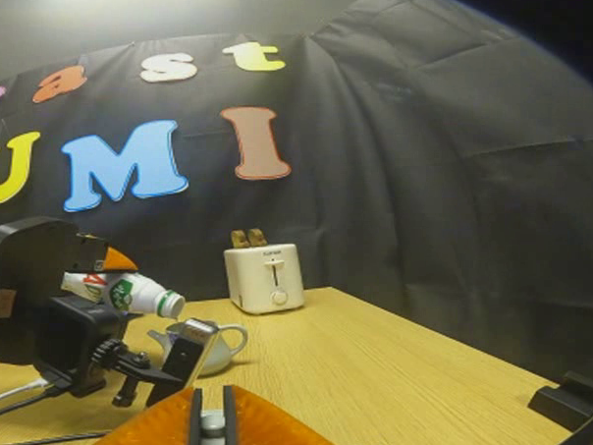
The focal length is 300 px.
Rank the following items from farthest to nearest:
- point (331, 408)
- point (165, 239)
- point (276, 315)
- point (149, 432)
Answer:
point (165, 239), point (276, 315), point (331, 408), point (149, 432)

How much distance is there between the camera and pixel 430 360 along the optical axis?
289 mm

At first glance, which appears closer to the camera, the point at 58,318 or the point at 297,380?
the point at 58,318

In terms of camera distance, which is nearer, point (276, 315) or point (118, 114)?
point (276, 315)

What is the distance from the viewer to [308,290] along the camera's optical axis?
0.774 m

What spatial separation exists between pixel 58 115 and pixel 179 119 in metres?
0.425

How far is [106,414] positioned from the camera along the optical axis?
169 millimetres

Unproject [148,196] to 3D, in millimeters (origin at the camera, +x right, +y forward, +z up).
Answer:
(-382, 724, 91)

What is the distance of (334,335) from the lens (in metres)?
0.407

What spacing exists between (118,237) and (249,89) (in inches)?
26.19

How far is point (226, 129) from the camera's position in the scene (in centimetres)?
81.3

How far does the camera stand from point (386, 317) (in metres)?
0.476

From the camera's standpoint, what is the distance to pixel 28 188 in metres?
0.623

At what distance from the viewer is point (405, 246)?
2.748 feet

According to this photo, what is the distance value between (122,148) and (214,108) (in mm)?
305

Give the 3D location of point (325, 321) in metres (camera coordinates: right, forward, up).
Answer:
(0.056, 0.478, -0.183)

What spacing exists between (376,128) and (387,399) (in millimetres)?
870

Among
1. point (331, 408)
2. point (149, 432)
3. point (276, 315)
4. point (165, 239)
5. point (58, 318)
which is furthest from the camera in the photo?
point (165, 239)

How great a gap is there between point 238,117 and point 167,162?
0.266 m

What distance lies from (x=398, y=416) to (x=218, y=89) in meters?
0.969

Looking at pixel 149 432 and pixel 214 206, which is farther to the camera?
pixel 214 206

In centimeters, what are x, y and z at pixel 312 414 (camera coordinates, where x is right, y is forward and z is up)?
(2.8, 20.0, -17.3)

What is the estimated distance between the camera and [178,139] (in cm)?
77.0
